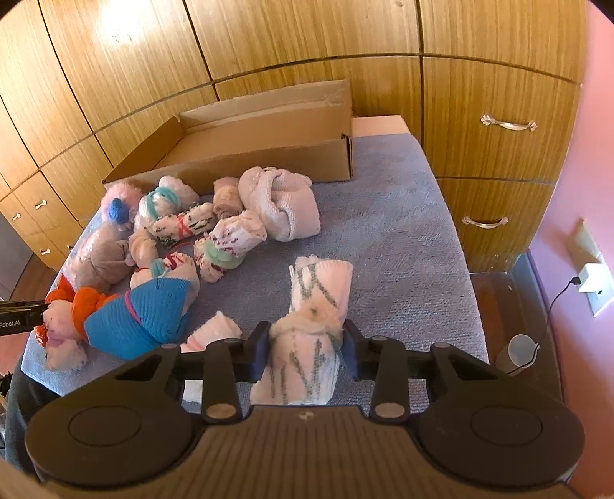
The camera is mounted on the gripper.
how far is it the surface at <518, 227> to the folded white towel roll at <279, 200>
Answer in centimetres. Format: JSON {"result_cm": 64}
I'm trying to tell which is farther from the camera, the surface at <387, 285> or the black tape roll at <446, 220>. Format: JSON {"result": null}
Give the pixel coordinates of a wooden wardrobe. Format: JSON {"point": [307, 46]}
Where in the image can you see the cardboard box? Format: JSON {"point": [268, 153]}
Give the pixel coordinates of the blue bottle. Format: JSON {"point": null}
